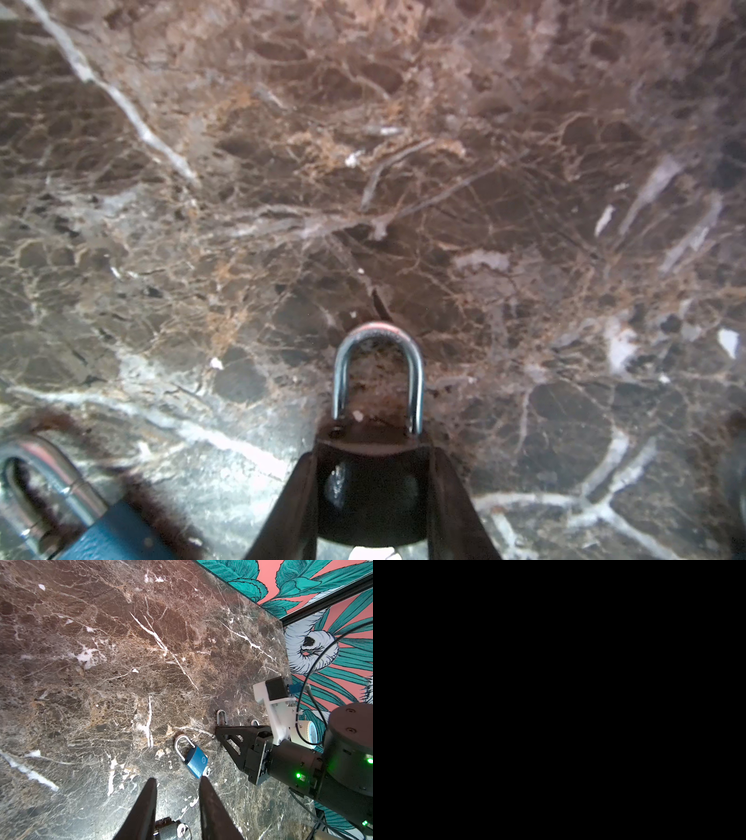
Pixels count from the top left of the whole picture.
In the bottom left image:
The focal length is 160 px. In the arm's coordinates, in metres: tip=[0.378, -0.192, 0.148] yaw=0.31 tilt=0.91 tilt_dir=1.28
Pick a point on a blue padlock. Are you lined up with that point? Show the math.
Blue padlock: pixel (195, 761)
Where the gripper would land, going straight down: (112, 760)
Offset right in the image ~ 0.127 m
Offset up in the image ~ -0.009 m
Image right, in the arm's axes = (cos(yaw), sin(yaw)) = (cos(0.31), sin(0.31)) = (0.952, 0.305)
Image up, in the arm's axes = (-sin(yaw), cos(yaw)) = (-0.305, 0.952)
Move = offset right * image right + offset up * image up = 0.127 * (0.952, 0.305) + (-0.009) * (-0.305, 0.952) = (0.124, 0.030) m
Target = tip + move = (0.378, -0.192) + (0.124, 0.030) = (0.502, -0.162) m
Distance to move = sqrt(0.124**2 + 0.030**2) = 0.128 m
Lined up (within 0.02 m)? 0.128 >= 0.02, so no
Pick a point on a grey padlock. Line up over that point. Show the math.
Grey padlock: pixel (166, 830)
Where the gripper would land, going straight down: (112, 760)
Offset right in the image ~ 0.077 m
Offset up in the image ~ -0.089 m
Image right, in the arm's axes = (cos(yaw), sin(yaw)) = (cos(0.31), sin(0.31)) = (0.952, 0.305)
Image up, in the arm's axes = (-sin(yaw), cos(yaw)) = (-0.305, 0.952)
Move = offset right * image right + offset up * image up = 0.077 * (0.952, 0.305) + (-0.089) * (-0.305, 0.952) = (0.100, -0.061) m
Target = tip + move = (0.378, -0.192) + (0.100, -0.061) = (0.478, -0.253) m
Distance to move = sqrt(0.100**2 + (-0.061)**2) = 0.117 m
Lined up to begin with (within 0.02 m)? 0.117 >= 0.02, so no
